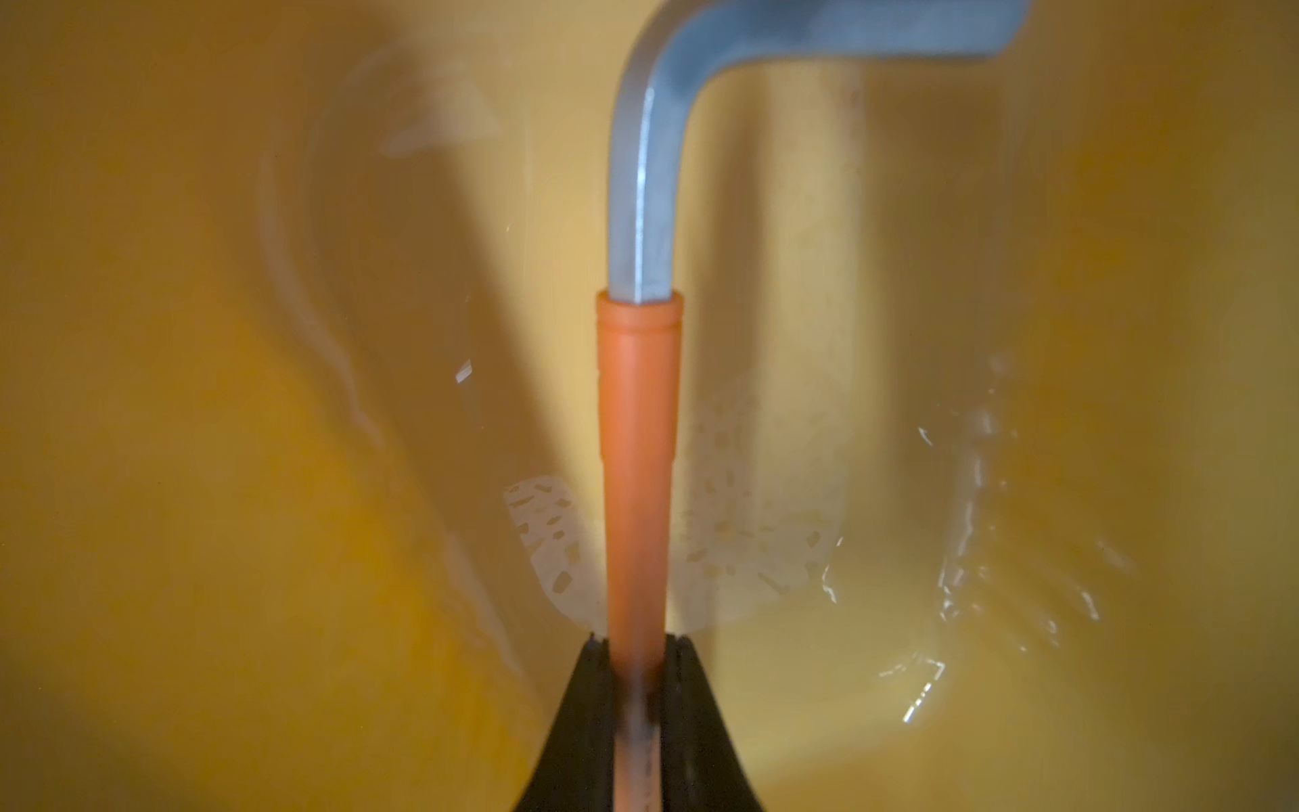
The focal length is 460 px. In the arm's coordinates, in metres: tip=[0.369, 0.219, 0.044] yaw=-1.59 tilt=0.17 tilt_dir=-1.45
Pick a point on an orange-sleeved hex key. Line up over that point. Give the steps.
Orange-sleeved hex key: pixel (636, 421)
Spot straight below the gripper: (643, 663)
Offset right in the image ≈ -0.003 m
Offset up in the image ≈ 0.059 m
Image right, in the arm's axes = (cos(yaw), sin(yaw)) = (cos(-1.59), sin(-1.59)) = (-0.019, -1.000)
Image up, in the arm's axes = (-sin(yaw), cos(yaw)) = (1.000, -0.019)
Move = offset right × image right + offset up × image up = -0.003 × (-0.019, -1.000) + 0.059 × (1.000, -0.019) = (0.059, 0.002) m
Target = tip + move = (0.369, 0.219) + (0.059, 0.002) = (0.428, 0.221) m
Distance to move = √(0.059² + 0.002²) = 0.059 m
Lined up before moving (within 0.02 m)? 0.059 ≥ 0.02, so no
